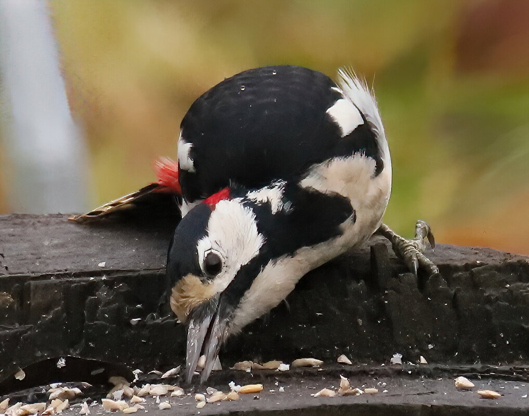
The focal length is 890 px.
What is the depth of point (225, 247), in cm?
28.8
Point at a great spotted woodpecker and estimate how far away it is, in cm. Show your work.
Pixel: (270, 195)
Edges: (188, 380), (353, 76)
Size in pixels = √((353 − 188)² + (380 − 76)²) = 346 px
True size ≈ 12.0 cm
Distance = focal length × true size ÷ size in pixels = 890 × 12.0 ÷ 346 = 30.9 cm
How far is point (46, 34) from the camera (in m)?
0.434
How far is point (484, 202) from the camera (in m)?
0.451
